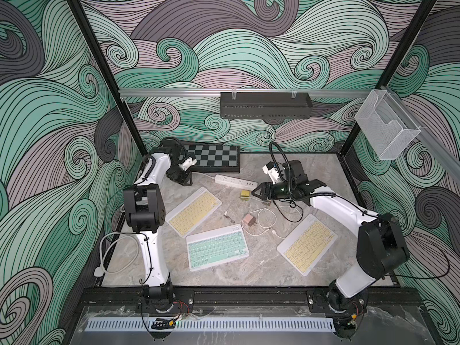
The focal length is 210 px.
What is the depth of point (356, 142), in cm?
115.6
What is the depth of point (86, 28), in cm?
76.5
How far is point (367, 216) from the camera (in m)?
0.493
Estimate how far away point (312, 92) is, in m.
0.964
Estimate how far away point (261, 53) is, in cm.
85.9
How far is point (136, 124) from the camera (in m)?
1.128
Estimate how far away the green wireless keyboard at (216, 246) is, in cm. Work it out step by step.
Edge pixels: (212, 230), (219, 263)
Real span ≈ 13.9 cm
Span in the image = √((219 − 212)² + (263 − 230)²) = 34 px
Depth = focal length × real span ÷ span in the image = 210 × 13.9 ÷ 34 = 85.9 cm
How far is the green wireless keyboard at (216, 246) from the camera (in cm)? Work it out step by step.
Edge pixels: (187, 252), (246, 240)
Real span ≈ 25.3 cm
Span in the image = √((246 − 187)² + (252 − 240)²) = 60 px
Depth = focal length × real span ÷ span in the image = 210 × 25.3 ÷ 60 = 88.5 cm
